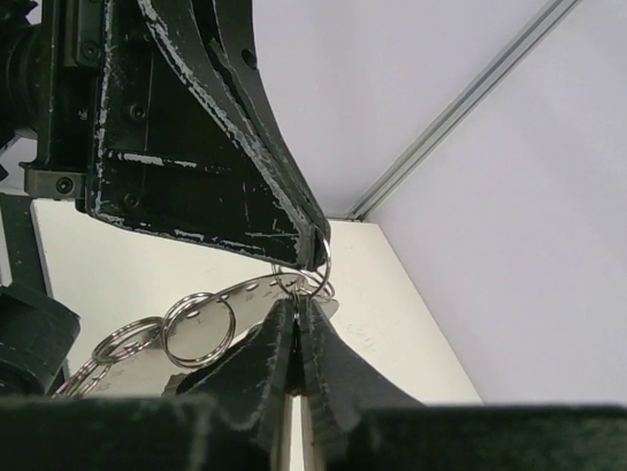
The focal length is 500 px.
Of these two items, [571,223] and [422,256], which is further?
[422,256]

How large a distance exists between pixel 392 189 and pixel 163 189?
3.061ft

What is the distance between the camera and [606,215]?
2.548 feet

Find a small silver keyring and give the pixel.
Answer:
(326,276)

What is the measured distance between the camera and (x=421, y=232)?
102.1cm

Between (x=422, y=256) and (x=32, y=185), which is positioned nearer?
(x=32, y=185)

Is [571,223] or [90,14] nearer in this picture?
[90,14]

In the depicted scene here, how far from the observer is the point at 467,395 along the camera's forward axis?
0.900 meters

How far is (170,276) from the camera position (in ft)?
2.214

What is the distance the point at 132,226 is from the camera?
0.173 metres

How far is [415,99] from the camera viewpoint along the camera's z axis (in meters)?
0.900

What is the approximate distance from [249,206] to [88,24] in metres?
0.081

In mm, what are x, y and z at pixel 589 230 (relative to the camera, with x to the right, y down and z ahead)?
(436, -7, 794)

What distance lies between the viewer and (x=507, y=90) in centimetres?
89.6

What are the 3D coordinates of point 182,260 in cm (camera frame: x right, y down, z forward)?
(-18.8, 3.6, 70.4)

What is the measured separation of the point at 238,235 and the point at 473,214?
85.1 cm

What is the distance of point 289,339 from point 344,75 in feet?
2.372

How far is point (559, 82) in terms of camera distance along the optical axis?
833mm
